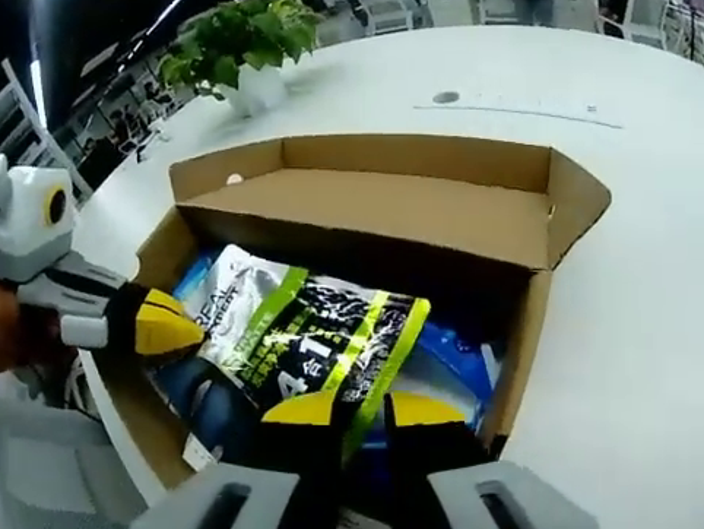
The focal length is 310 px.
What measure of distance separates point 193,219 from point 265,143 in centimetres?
13.6

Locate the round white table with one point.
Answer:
(681, 291)

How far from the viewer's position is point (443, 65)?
19.10 inches

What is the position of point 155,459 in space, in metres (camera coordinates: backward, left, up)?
(-0.109, 0.101, -0.100)

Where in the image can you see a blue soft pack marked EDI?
(443, 357)

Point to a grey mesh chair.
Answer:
[31, 496]

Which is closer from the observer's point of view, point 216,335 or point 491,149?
point 216,335

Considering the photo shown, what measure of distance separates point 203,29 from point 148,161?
62.0cm

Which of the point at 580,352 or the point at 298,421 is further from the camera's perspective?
the point at 580,352

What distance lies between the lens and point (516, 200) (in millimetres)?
196

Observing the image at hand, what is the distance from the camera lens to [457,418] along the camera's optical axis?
0.081 meters

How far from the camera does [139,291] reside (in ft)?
0.574

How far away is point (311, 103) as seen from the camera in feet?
1.806

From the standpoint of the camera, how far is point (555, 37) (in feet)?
1.553

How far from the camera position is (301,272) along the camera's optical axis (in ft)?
0.591

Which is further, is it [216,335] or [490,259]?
[216,335]

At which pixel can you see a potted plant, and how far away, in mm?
[235, 40], 468 mm

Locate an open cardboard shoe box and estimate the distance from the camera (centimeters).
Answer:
(374, 152), 28.9 centimeters

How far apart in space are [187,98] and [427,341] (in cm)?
621.2

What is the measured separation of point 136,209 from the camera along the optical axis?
0.586 m

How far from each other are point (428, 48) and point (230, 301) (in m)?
0.711

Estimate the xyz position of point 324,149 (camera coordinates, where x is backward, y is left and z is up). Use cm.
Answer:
(-32.1, 3.0, 12.6)
